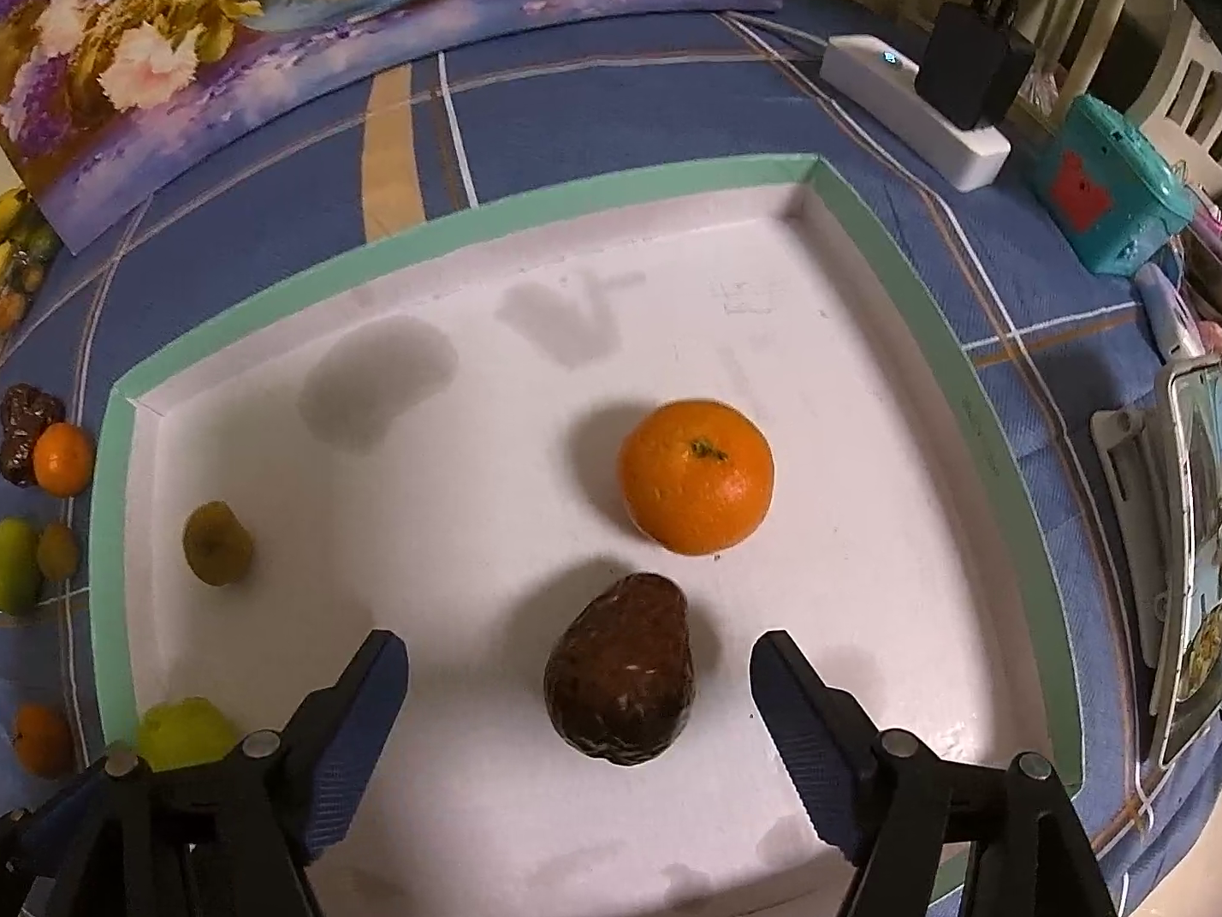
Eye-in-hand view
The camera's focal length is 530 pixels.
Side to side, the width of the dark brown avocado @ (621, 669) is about 3.4 centimetres.
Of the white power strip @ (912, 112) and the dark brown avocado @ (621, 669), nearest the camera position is the dark brown avocado.
